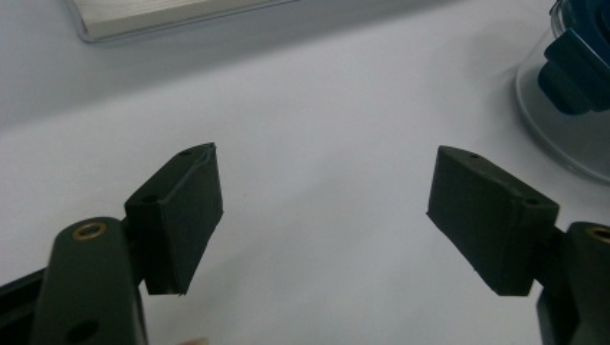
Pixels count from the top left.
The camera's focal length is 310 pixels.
distance from camera to pixel <190, 163> (mm): 88
camera range to the container at <576, 74> (mm): 179
pixel <439, 249> depth (from camera) (mm): 164
camera depth of pixel <573, 164> (mm): 213
